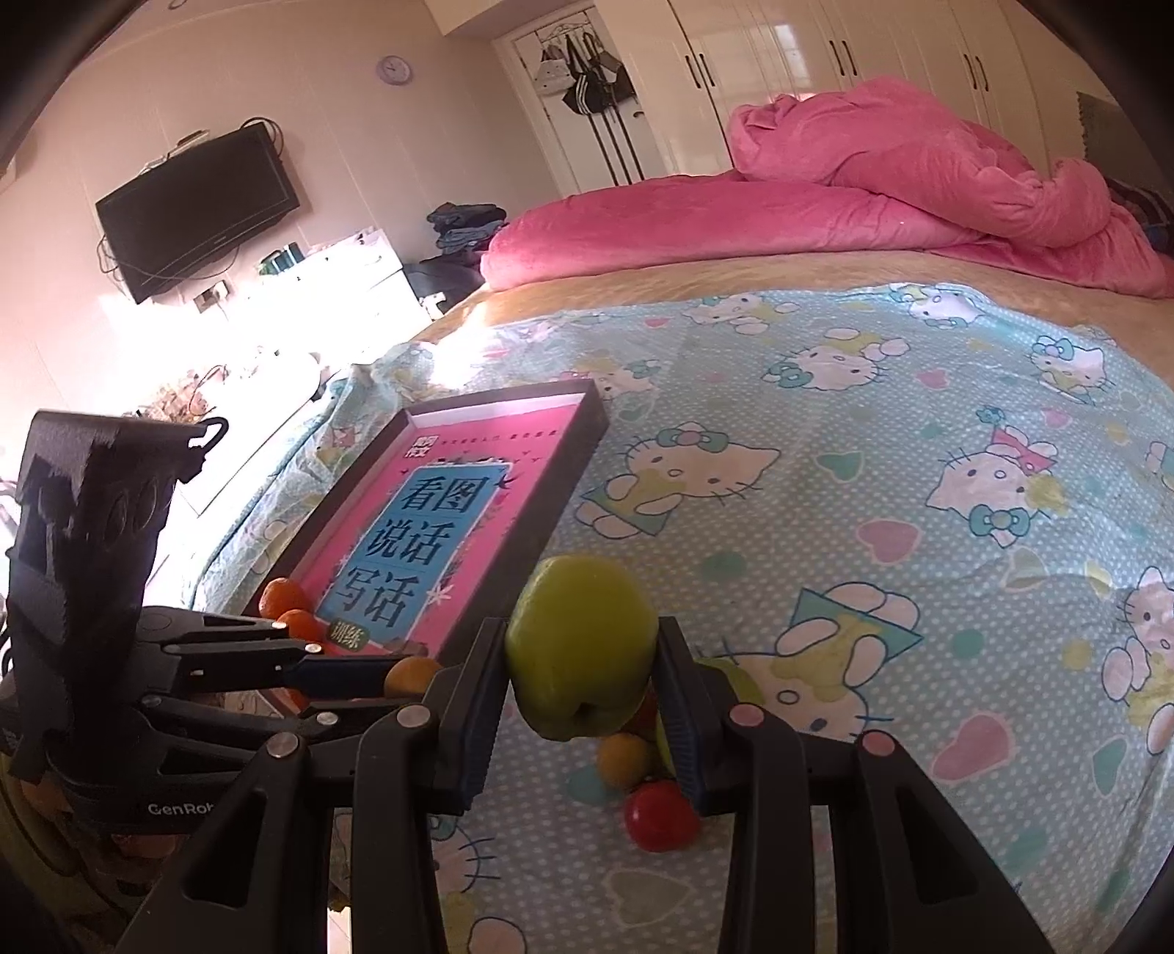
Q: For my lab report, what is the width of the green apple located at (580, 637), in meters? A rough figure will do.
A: The true width of the green apple located at (580, 637) is 0.04 meters.
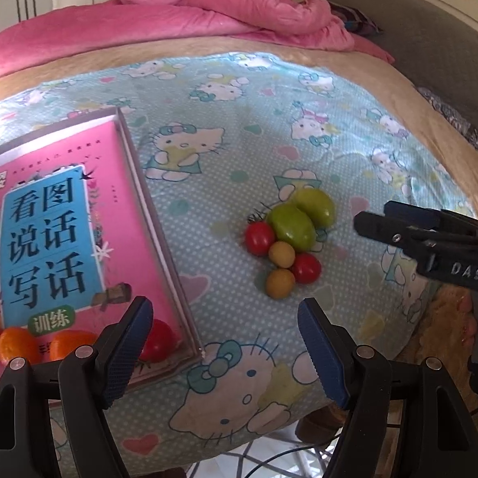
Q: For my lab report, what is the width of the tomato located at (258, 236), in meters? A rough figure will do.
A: The true width of the tomato located at (258, 236) is 0.03 meters.
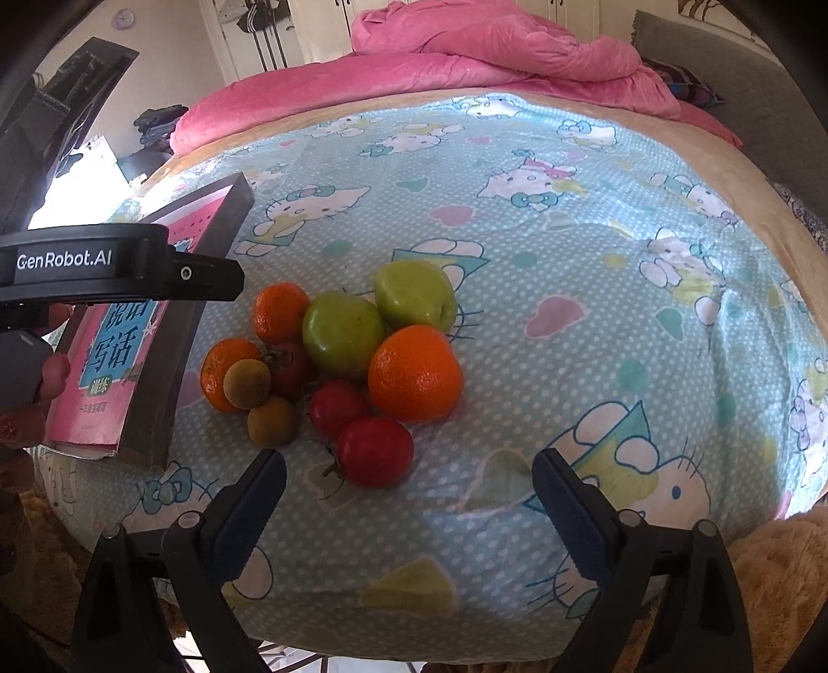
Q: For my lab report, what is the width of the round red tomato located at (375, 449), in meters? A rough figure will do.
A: The true width of the round red tomato located at (375, 449) is 0.03 meters.
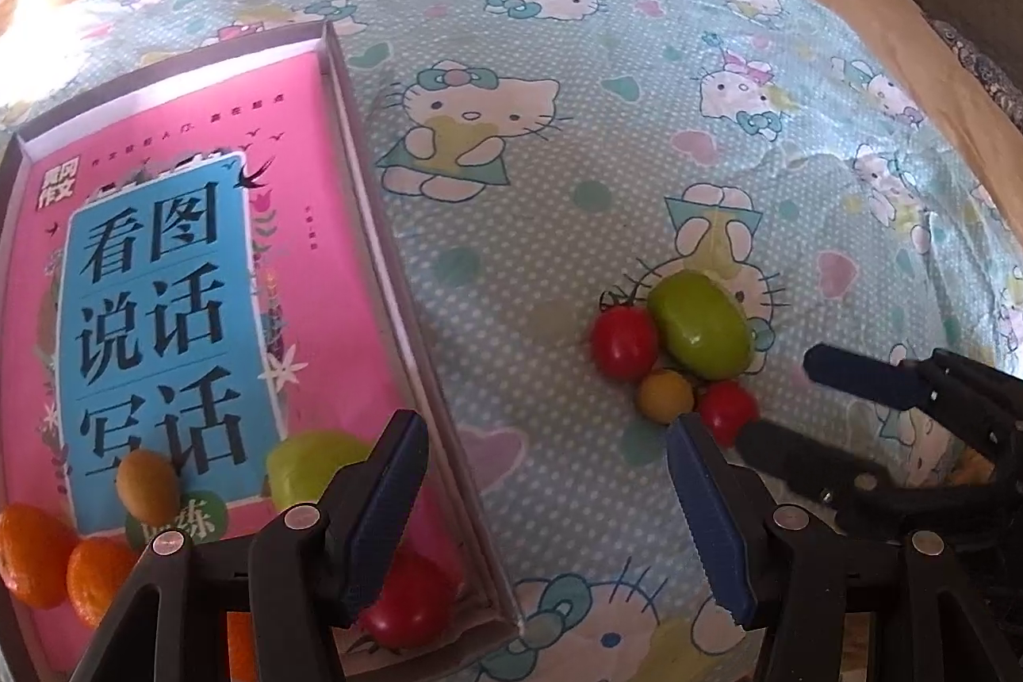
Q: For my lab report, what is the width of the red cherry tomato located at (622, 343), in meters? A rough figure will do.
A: The true width of the red cherry tomato located at (622, 343) is 0.03 meters.
